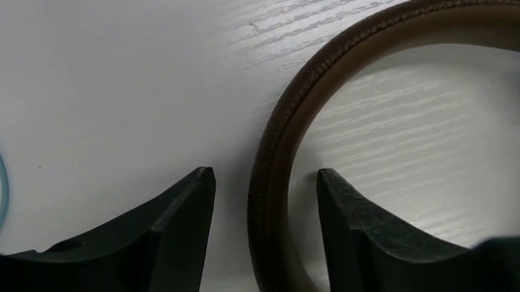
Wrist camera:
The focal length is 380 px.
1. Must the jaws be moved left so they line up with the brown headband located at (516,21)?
no
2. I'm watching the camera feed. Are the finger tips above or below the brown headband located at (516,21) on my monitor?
below
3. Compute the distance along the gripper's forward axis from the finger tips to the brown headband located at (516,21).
about 17mm
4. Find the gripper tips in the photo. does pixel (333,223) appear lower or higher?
lower
